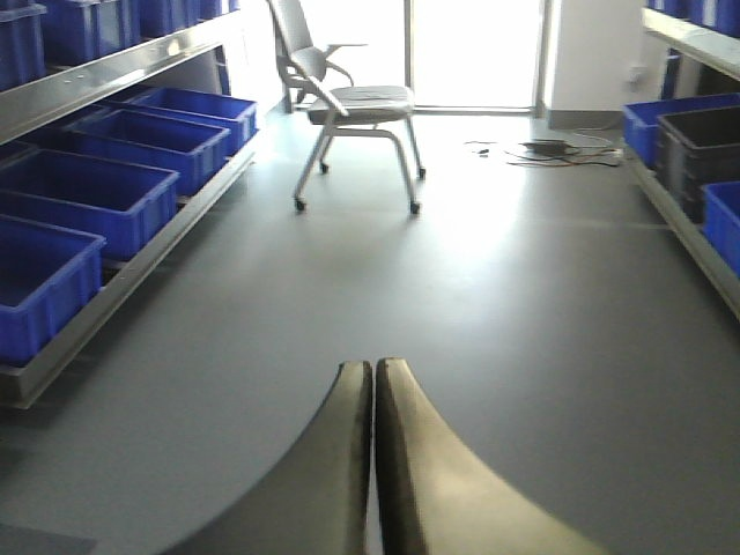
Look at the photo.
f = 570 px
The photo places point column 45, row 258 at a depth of 5.1 ft.
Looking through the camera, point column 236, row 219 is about 8.2 ft away.
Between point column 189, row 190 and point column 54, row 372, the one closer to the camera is point column 54, row 372.
